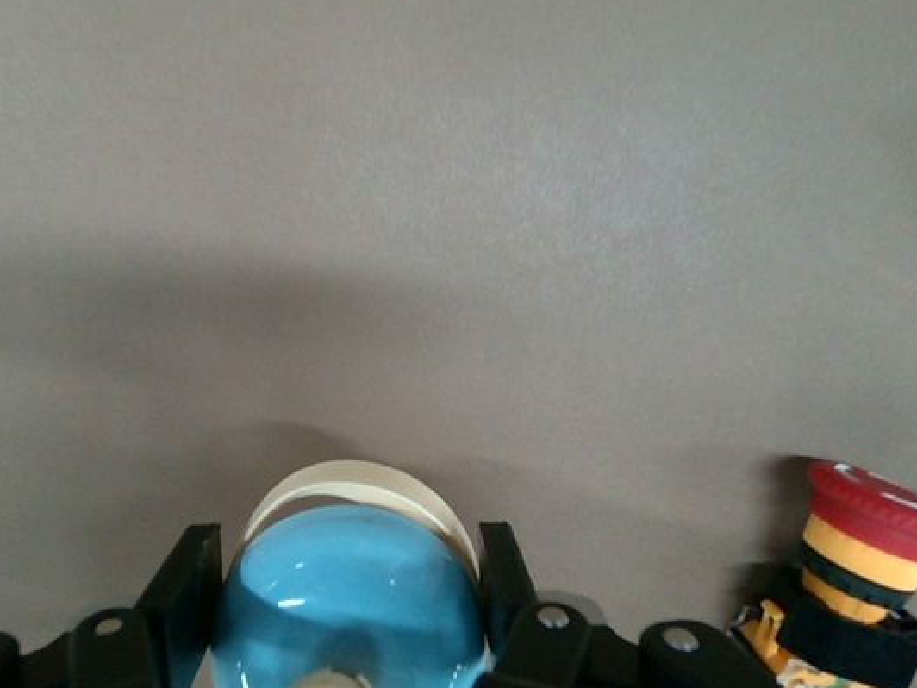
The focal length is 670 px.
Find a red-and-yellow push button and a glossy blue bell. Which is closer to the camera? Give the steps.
Red-and-yellow push button: at (855, 566), depth ≈ 17.8 cm
Glossy blue bell: at (345, 600), depth ≈ 12.0 cm
Depths: 12.0 < 17.8
Answer: glossy blue bell
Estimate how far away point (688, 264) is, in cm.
19.8
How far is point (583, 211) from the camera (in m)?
0.197
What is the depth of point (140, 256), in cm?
19.9
